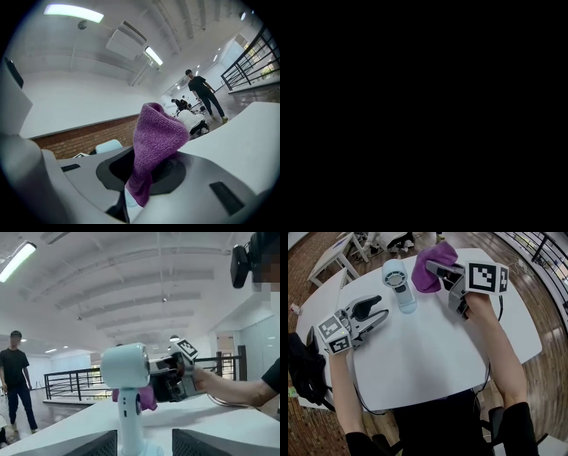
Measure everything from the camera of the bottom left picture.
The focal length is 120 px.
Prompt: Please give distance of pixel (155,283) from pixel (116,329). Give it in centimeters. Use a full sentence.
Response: The straight-line distance between pixel (155,283) and pixel (116,329) is 337.3cm.

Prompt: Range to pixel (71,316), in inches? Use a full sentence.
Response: The depth of pixel (71,316) is 182.0in.

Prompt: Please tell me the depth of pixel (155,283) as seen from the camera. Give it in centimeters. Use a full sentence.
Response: Looking through the camera, pixel (155,283) is about 339.7cm away.

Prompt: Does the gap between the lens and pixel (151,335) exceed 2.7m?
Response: yep

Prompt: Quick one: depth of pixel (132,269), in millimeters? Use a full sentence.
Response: Pixel (132,269) has a depth from the camera of 3021mm.

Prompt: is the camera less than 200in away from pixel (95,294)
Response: yep

